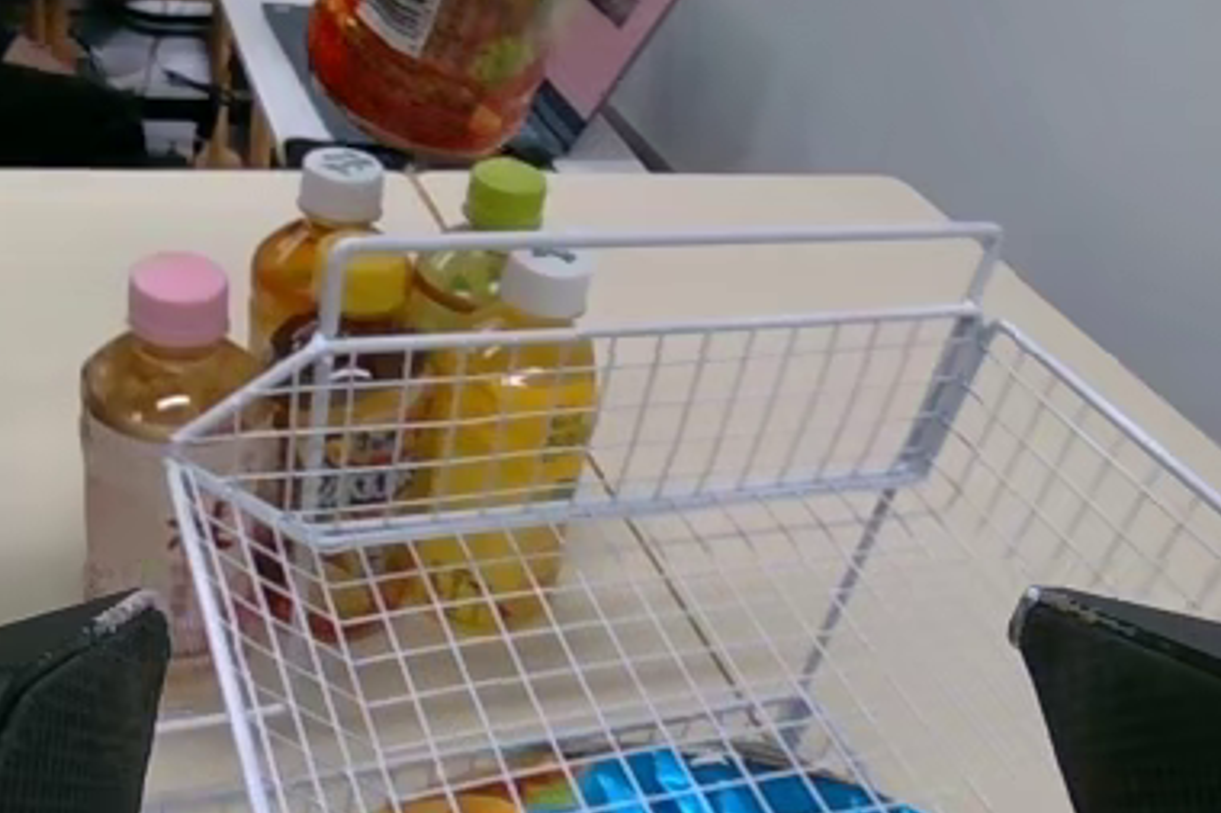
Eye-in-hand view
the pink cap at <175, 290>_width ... 0.030 meters
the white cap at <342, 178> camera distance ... 0.465 meters
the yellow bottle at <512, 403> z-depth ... 0.427 meters
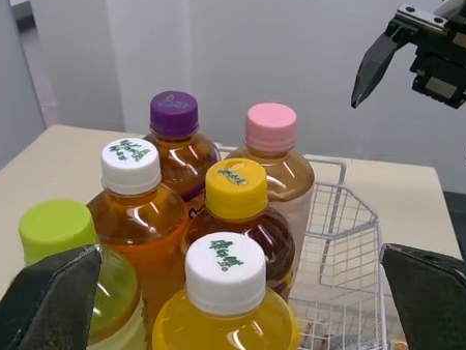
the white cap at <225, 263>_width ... 0.029 meters
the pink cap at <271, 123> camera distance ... 0.226 meters
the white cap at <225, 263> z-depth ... 0.151 meters
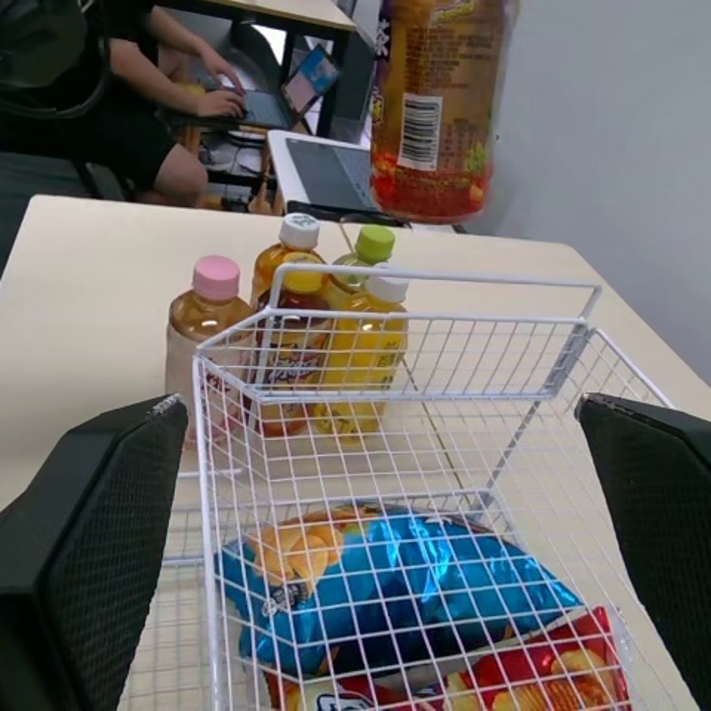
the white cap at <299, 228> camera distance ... 0.465 meters
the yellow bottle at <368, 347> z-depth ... 0.434 meters
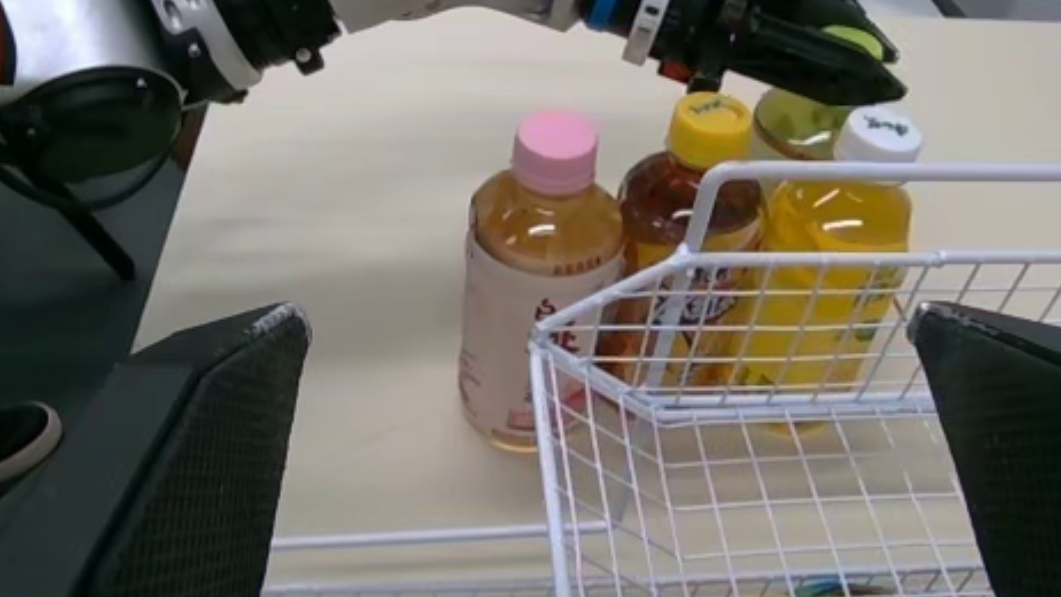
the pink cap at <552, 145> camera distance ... 0.324 meters
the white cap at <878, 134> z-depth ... 0.341 meters
